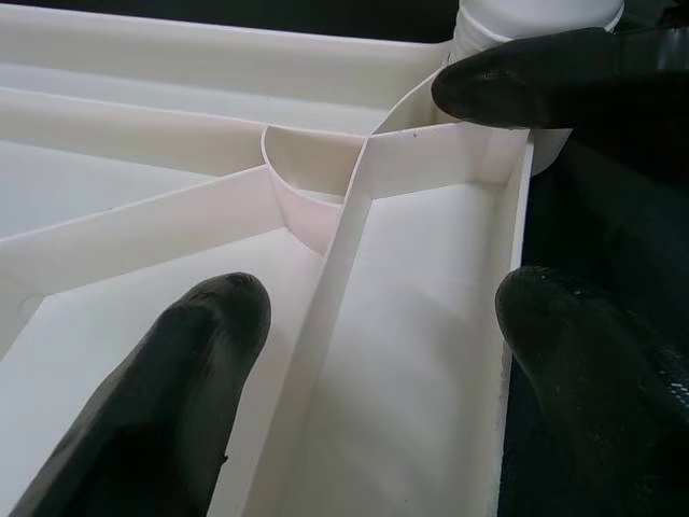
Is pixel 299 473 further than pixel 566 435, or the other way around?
pixel 299 473

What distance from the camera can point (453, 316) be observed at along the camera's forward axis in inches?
5.41

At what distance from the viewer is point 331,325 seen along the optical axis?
0.139 metres

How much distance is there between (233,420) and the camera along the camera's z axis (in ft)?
0.274

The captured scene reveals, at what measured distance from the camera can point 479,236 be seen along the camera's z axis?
6.02 inches

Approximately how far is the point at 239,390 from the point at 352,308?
0.205 ft

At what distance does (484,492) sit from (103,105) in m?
0.180

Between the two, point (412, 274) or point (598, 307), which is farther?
point (412, 274)

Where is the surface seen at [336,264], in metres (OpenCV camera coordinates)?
(-0.003, 0.002, 0.141)

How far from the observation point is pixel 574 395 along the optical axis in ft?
0.237

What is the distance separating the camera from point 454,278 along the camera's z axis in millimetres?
146

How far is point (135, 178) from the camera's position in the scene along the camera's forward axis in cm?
18.5

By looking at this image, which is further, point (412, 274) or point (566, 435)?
point (412, 274)

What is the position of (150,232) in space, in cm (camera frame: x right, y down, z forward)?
(-7.0, -0.9, 15.6)

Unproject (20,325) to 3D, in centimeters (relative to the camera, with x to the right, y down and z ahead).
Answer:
(-11.8, 2.5, 15.9)

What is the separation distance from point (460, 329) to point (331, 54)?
0.388 feet

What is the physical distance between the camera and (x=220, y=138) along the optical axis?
0.165 metres

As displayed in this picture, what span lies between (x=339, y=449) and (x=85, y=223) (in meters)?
0.112

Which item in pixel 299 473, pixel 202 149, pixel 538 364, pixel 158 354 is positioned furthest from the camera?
pixel 202 149

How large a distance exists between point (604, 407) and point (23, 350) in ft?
0.586

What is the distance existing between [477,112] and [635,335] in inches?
3.64

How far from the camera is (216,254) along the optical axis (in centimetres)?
16.6

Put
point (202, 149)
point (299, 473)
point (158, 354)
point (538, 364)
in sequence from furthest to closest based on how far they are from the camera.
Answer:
point (202, 149) > point (299, 473) > point (538, 364) > point (158, 354)
